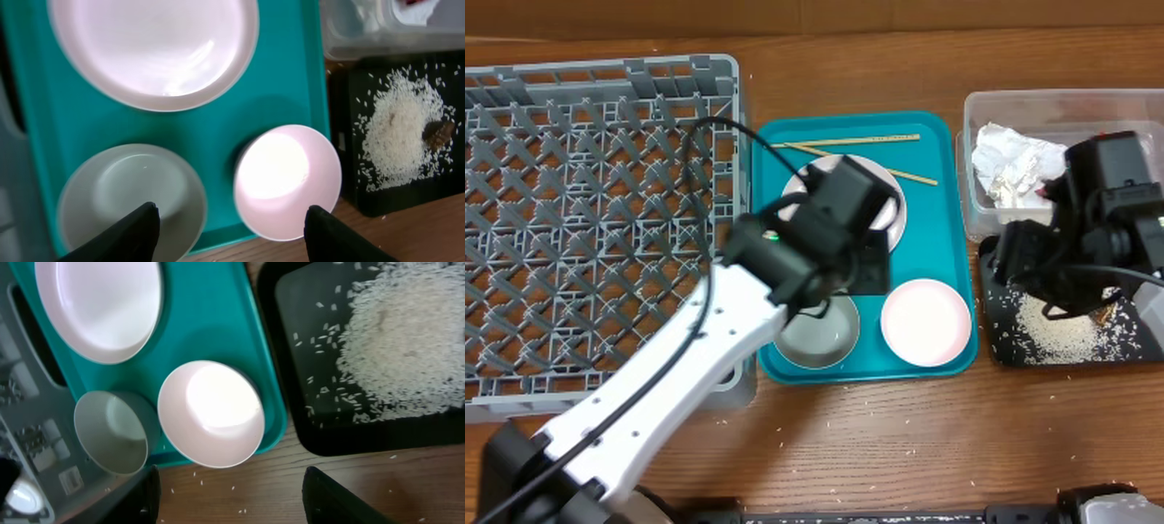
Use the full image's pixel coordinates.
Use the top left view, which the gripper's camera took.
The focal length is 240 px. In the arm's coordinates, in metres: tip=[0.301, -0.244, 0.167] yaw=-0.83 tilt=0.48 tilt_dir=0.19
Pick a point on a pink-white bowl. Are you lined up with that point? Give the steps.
Pink-white bowl: at (287, 178)
Spot straight below the gripper: (191, 154)
Offset right in the picture ≈ 0.115 m
Offset up in the picture ≈ -0.034 m
Picture right, in the arm's axes = (cos(yaw), sin(yaw)) = (cos(-0.83), sin(-0.83)) = (0.675, -0.738)
Picture up, in the arm's axes = (-sin(yaw), cos(yaw)) = (0.738, 0.675)
Move = offset right · picture right + offset up · picture up = 0.115 · (0.675, -0.738) + (-0.034) · (0.738, 0.675) = (0.053, -0.108) m
New position = tip + move = (0.301, -0.244) + (0.053, -0.108) = (0.354, -0.352) m
Length of the move = √(0.053² + (-0.108)²) = 0.120 m
Lined up (within 0.02 m)? 0.120 ≥ 0.02, so no
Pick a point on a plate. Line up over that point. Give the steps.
Plate: at (153, 44)
Spot straight below the gripper: (191, 154)
Offset right in the picture ≈ -0.038 m
Offset up in the picture ≈ 0.112 m
Picture right, in the arm's axes = (cos(yaw), sin(yaw)) = (cos(-0.83), sin(-0.83)) = (0.675, -0.738)
Picture up, in the arm's axes = (-sin(yaw), cos(yaw)) = (0.738, 0.675)
Move = offset right · picture right + offset up · picture up = -0.038 · (0.675, -0.738) + 0.112 · (0.738, 0.675) = (0.057, 0.104) m
New position = tip + move = (0.301, -0.244) + (0.057, 0.104) = (0.358, -0.140) m
Length of the move = √(0.057² + 0.104²) = 0.119 m
Lined up before the move (within 0.02 m)? 0.119 ≥ 0.02, so no
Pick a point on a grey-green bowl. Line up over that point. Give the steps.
Grey-green bowl: at (127, 193)
Spot straight below the gripper: (191, 154)
Offset right in the picture ≈ -0.065 m
Offset up in the picture ≈ -0.038 m
Picture right, in the arm's axes = (cos(yaw), sin(yaw)) = (cos(-0.83), sin(-0.83)) = (0.675, -0.738)
Picture up, in the arm's axes = (-sin(yaw), cos(yaw)) = (0.738, 0.675)
Move = offset right · picture right + offset up · picture up = -0.065 · (0.675, -0.738) + (-0.038) · (0.738, 0.675) = (-0.072, 0.022) m
New position = tip + move = (0.301, -0.244) + (-0.072, 0.022) = (0.229, -0.222) m
Length of the move = √((-0.072)² + 0.022²) = 0.075 m
Lined up before the move (within 0.02 m)? 0.075 ≥ 0.02, so no
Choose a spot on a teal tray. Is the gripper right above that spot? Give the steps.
Teal tray: at (280, 95)
Spot straight below the gripper: (191, 154)
Offset right in the picture ≈ 0.103 m
Offset up in the picture ≈ 0.066 m
Picture right, in the arm's axes = (cos(yaw), sin(yaw)) = (cos(-0.83), sin(-0.83)) = (0.675, -0.738)
Picture up, in the arm's axes = (-sin(yaw), cos(yaw)) = (0.738, 0.675)
Move = offset right · picture right + offset up · picture up = 0.103 · (0.675, -0.738) + 0.066 · (0.738, 0.675) = (0.118, -0.031) m
New position = tip + move = (0.301, -0.244) + (0.118, -0.031) = (0.419, -0.275) m
Length of the move = √(0.118² + (-0.031)²) = 0.122 m
Lined up (within 0.02 m)? 0.122 ≥ 0.02, so no
